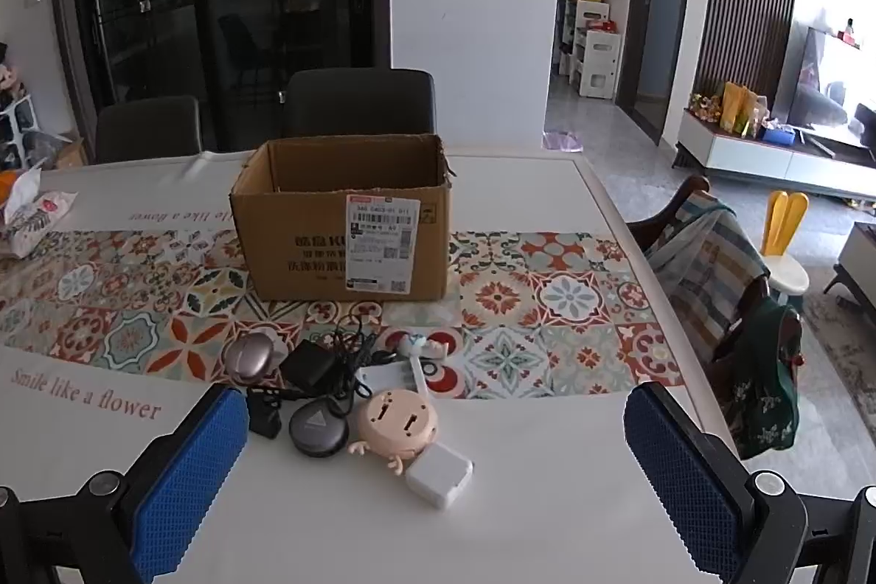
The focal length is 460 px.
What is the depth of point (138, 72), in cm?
166.1
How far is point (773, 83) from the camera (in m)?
2.155
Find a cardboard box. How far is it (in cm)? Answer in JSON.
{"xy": [349, 229], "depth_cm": 46.2}
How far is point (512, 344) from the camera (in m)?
0.482
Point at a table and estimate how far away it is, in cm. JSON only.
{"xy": [430, 576], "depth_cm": 28.7}
